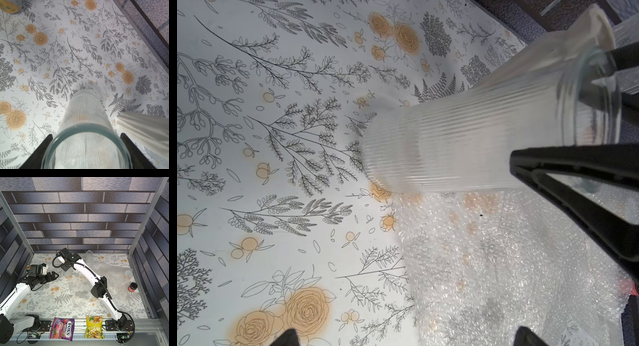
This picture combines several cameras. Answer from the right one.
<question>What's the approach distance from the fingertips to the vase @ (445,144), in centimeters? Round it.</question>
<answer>13 centimeters</answer>
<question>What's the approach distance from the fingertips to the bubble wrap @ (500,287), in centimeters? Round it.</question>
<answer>21 centimeters</answer>
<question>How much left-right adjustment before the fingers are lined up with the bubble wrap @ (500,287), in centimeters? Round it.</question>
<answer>15 centimeters right</answer>
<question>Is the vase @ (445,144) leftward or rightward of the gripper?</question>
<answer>right</answer>
